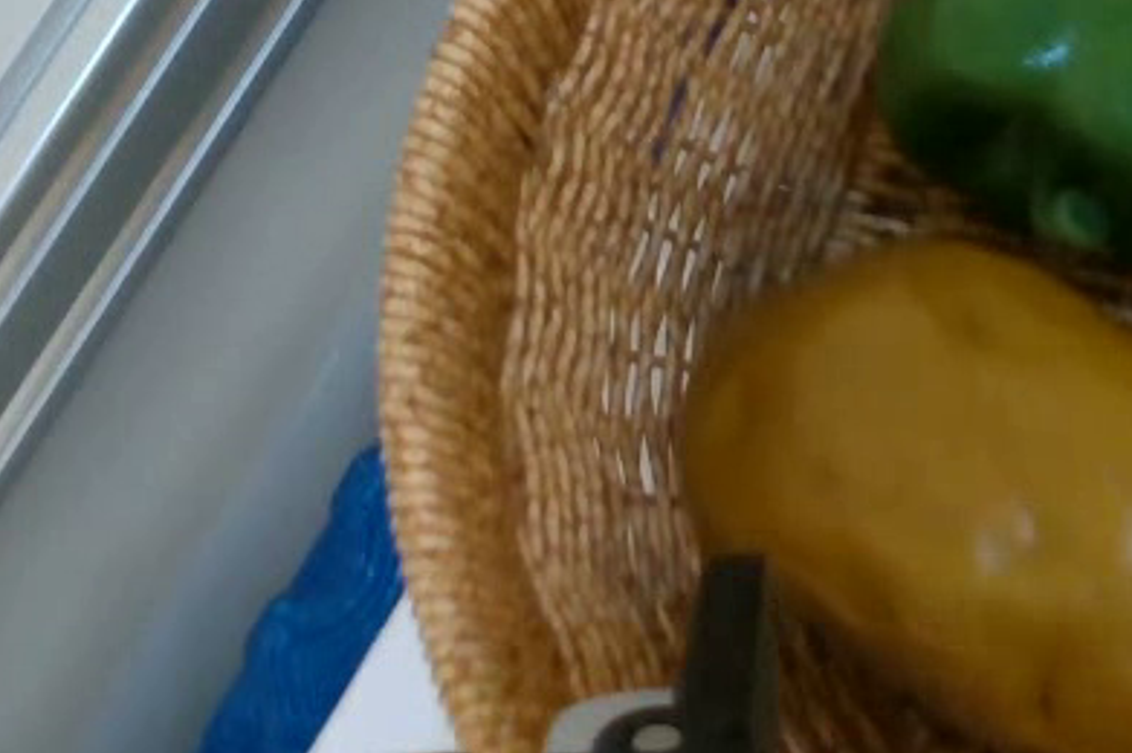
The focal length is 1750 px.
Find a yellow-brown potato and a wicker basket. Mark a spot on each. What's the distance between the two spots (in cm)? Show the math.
Yellow-brown potato: at (982, 479), depth ≈ 23.5 cm
Wicker basket: at (647, 140), depth ≈ 27.9 cm
Difference in the image plane ≈ 7.0 cm
Depth difference = 27.9 - 23.5 = 4.4 cm
Straight-line distance = √(difference in the image plane² + depth difference²) = √(7.0² + 4.4²) = 8.3 cm
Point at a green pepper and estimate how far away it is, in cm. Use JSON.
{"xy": [1130, 21], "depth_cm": 23.6}
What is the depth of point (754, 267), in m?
0.290
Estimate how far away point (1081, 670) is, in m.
0.230
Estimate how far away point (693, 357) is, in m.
0.286
